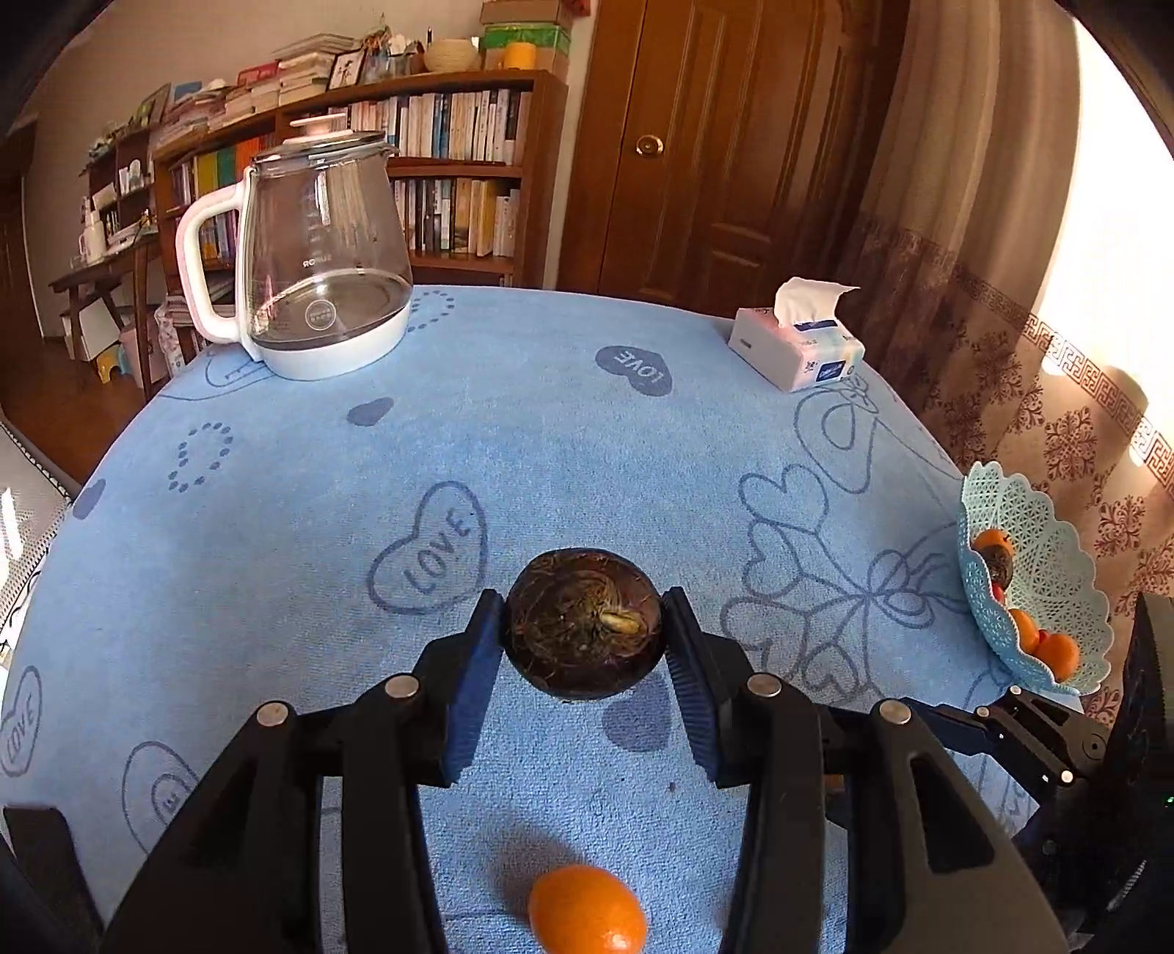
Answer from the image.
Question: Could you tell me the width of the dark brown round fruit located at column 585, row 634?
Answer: 3.9 centimeters

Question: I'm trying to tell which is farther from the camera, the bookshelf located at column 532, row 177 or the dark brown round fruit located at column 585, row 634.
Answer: the bookshelf

